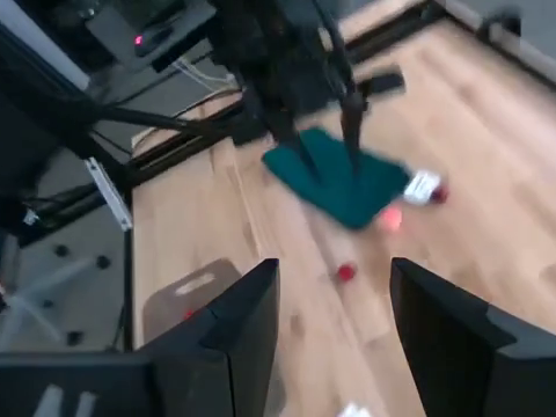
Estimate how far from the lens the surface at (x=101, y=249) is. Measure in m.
~2.07 m
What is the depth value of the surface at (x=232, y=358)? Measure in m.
~0.06 m
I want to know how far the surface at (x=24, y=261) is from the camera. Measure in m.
~2.36 m
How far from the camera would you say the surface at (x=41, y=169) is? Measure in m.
~2.91 m
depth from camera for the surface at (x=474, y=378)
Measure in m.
~0.06 m
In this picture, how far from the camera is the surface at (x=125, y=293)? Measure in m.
~0.66 m
